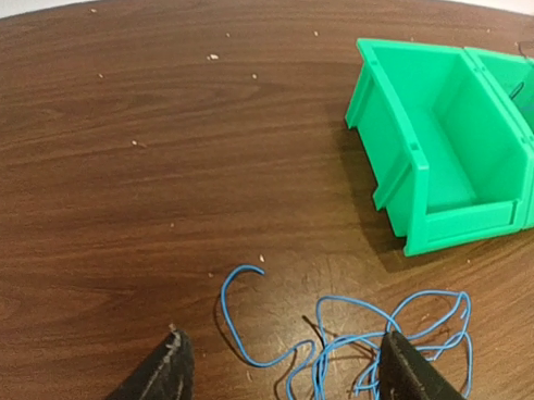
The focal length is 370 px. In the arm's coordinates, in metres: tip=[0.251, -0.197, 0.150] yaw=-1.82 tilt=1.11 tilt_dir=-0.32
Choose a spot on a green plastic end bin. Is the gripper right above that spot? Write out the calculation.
Green plastic end bin: at (452, 163)
Spot straight below the gripper: (253, 384)
Error right in the image ≈ 0.183 m
Error up in the image ≈ 0.192 m
Image right, in the arm's axes = (cos(yaw), sin(yaw)) = (cos(-1.82), sin(-1.82)) = (-0.247, -0.969)
Image up, in the arm's axes = (-sin(yaw), cos(yaw)) = (0.969, -0.247)
Move = error right × image right + error up × image up = 0.183 × (-0.247, -0.969) + 0.192 × (0.969, -0.247) = (0.141, -0.225) m
Target = tip + move = (0.251, -0.197) + (0.141, -0.225) = (0.392, -0.422) m
Length of the move = √(0.141² + (-0.225)²) = 0.266 m
Lined up (within 0.02 m)? 0.266 ≥ 0.02, so no
